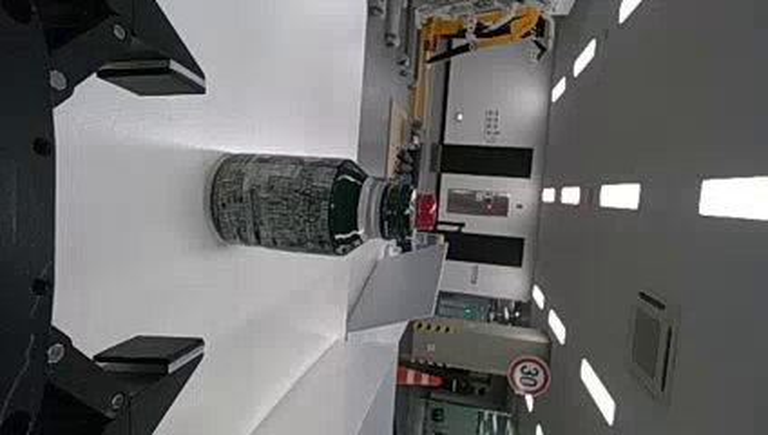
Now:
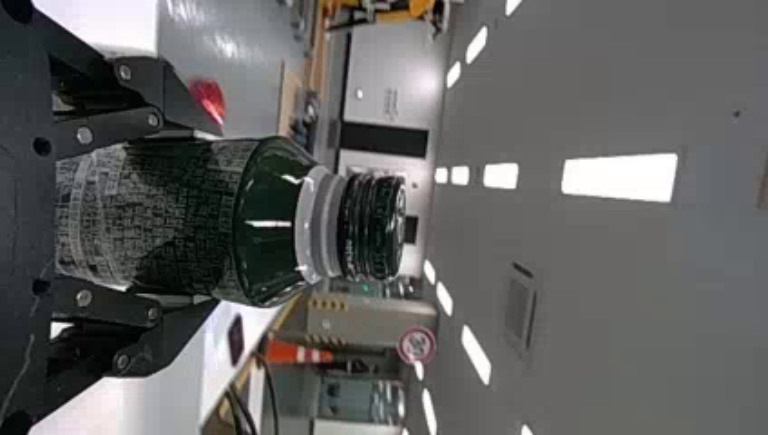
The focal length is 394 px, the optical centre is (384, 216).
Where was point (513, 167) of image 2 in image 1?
[635, 187]
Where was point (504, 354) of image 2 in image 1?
[632, 392]
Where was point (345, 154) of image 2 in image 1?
[446, 177]
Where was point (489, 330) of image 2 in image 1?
[613, 365]
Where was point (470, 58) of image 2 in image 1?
[577, 72]
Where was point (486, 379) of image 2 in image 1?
[610, 419]
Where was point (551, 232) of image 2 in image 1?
[686, 259]
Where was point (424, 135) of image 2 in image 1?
[528, 153]
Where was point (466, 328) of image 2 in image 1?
[584, 361]
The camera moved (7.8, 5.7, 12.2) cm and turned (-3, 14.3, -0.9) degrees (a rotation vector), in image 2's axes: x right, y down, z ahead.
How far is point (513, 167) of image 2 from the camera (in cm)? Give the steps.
Match in image 1: (635, 187)
Lens distortion: small
Corrected for the turn = (635, 187) rotated by (3, -14.3, 0.9) degrees = (515, 173)
Parallax in y = 173 − 167 = 6 px, too small to triangulate
Estimated depth ≈ 488.6 cm
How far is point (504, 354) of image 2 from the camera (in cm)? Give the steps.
Match in image 1: (632, 392)
Lens distortion: small
Corrected for the turn = (632, 392) rotated by (3, -14.3, 0.9) degrees = (506, 353)
Parallax in x = 506 − 504 = 2 px, too small to triangulate
Estimated depth ≈ 442.3 cm
